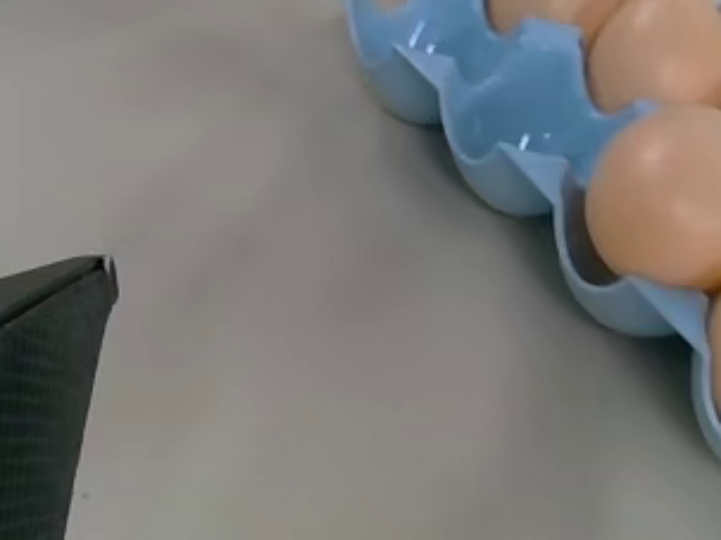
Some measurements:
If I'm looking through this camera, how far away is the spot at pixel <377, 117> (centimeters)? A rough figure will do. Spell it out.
Twenty-eight centimetres.
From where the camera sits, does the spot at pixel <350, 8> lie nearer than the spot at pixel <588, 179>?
No.
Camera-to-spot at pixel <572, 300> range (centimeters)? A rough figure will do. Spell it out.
Twenty-four centimetres.
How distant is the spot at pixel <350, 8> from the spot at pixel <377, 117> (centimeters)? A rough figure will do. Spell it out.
Three centimetres.
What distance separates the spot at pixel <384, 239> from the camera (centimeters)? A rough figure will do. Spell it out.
Twenty-four centimetres.
